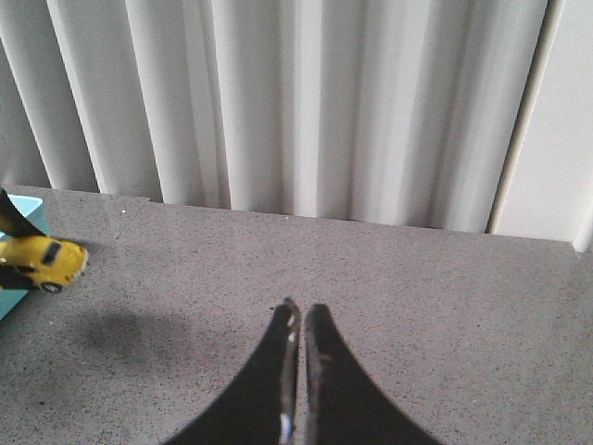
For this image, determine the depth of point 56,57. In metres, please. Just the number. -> 0.731
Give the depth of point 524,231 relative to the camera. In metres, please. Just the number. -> 0.688
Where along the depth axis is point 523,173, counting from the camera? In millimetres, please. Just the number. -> 640
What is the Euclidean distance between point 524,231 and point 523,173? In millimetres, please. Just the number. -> 99
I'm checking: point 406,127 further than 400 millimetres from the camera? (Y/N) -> Y
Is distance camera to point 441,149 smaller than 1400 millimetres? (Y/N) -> Y
